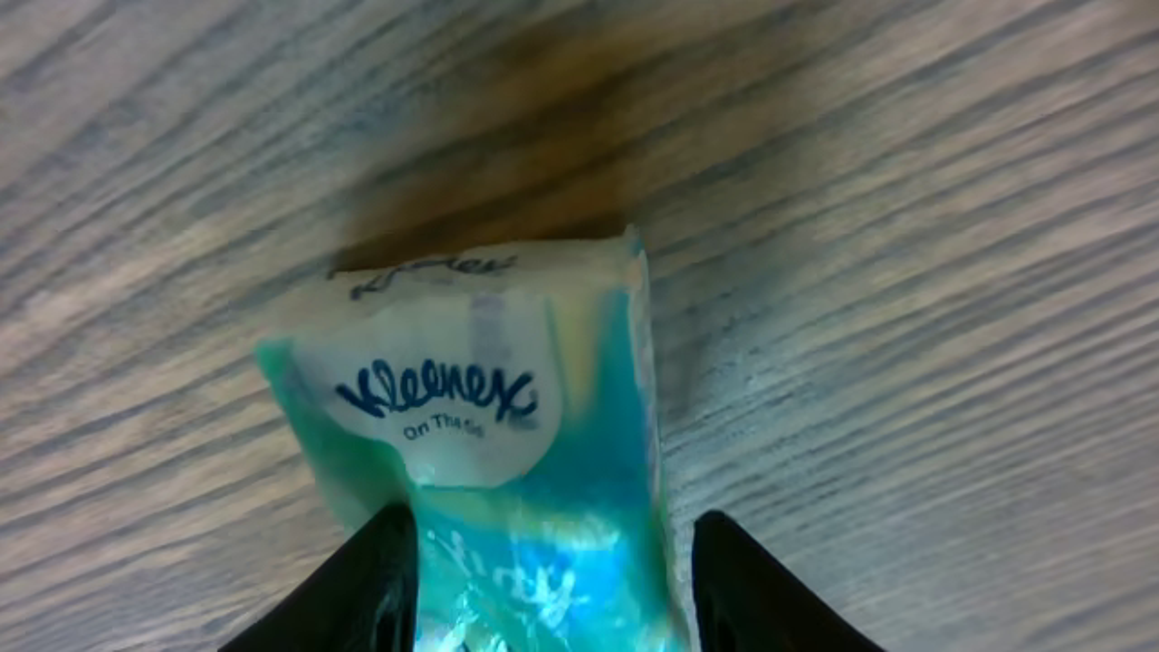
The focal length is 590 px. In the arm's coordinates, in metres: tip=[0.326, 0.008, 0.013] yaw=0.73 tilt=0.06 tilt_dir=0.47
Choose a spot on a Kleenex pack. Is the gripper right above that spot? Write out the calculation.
Kleenex pack: pixel (464, 390)
Going straight down, the gripper lands at: (573, 539)
Gap right in the image ≈ -0.014 m
Gap up in the image ≈ 0.033 m
Image right, in the arm's axes = (cos(yaw), sin(yaw)) = (cos(0.73), sin(0.73)) = (0.745, 0.667)
Image up, in the arm's axes = (-sin(yaw), cos(yaw)) = (-0.667, 0.745)
Move = gap right × image right + gap up × image up = -0.014 × (0.745, 0.667) + 0.033 × (-0.667, 0.745) = (-0.032, 0.015) m
New position = tip + move = (0.326, 0.008) + (-0.032, 0.015) = (0.294, 0.023) m
Distance to move = √((-0.032)² + 0.015²) = 0.035 m
Lined up (within 0.02 m)? 0.035 ≥ 0.02, so no
